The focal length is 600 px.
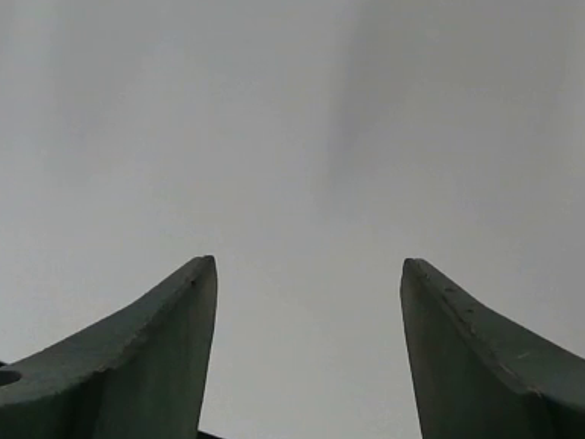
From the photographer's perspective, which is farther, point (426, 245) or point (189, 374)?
point (426, 245)

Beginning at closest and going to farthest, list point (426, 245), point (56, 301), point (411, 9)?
1. point (411, 9)
2. point (426, 245)
3. point (56, 301)

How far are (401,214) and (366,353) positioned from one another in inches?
3.26

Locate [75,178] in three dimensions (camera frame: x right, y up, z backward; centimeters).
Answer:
(-12.4, 2.3, -34.2)

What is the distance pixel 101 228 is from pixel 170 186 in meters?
0.05

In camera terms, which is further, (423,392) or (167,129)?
(167,129)

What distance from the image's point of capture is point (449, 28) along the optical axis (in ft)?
0.91

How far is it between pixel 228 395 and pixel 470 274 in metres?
0.16

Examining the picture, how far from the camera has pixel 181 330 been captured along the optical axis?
112 millimetres

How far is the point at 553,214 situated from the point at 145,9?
0.23 m

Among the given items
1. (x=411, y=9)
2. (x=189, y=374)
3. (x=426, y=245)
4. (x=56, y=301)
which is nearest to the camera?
(x=189, y=374)

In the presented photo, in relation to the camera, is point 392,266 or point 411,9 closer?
point 411,9

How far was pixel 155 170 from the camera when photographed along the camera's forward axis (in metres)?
0.33

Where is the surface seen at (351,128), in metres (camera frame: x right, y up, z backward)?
(0.030, 0.046, -0.300)

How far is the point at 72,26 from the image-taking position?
1.039 feet

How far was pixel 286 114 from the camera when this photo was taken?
30.5 cm

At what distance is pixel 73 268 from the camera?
35.9 centimetres

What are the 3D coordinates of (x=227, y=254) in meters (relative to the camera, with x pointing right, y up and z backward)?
(-0.036, -0.019, -0.334)

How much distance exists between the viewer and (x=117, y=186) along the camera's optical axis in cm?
33.7

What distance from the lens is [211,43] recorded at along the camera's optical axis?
30.3 centimetres

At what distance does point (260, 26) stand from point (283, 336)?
0.17 metres

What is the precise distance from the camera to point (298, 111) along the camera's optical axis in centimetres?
30.3

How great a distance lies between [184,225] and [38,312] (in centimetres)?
11.7
